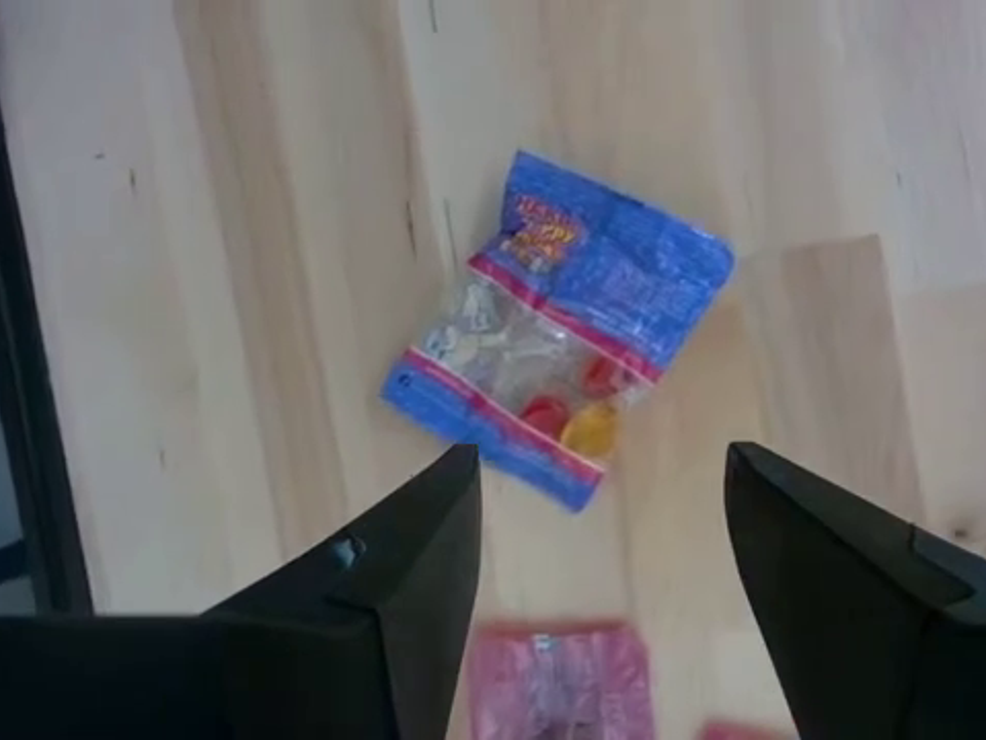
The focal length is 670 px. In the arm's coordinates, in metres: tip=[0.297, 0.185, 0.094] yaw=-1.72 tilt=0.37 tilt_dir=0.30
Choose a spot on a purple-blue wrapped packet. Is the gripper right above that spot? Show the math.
Purple-blue wrapped packet: pixel (557, 323)
Spot straight below the gripper: (647, 419)
Gap right in the image ~ -0.026 m
Gap up in the image ~ 0.030 m
Image right, in the arm's axes = (cos(yaw), sin(yaw)) = (cos(-1.72), sin(-1.72)) = (-0.149, -0.989)
Image up, in the arm's axes = (-sin(yaw), cos(yaw)) = (0.989, -0.149)
Move = gap right * image right + gap up * image up = -0.026 * (-0.149, -0.989) + 0.030 * (0.989, -0.149) = (0.034, 0.021) m
Goal = tip + move = (0.297, 0.185) + (0.034, 0.021) = (0.331, 0.206) m
Length of the move = sqrt(0.034**2 + 0.021**2) = 0.040 m
Lined up (within 0.02 m)? 0.040 >= 0.02, so no
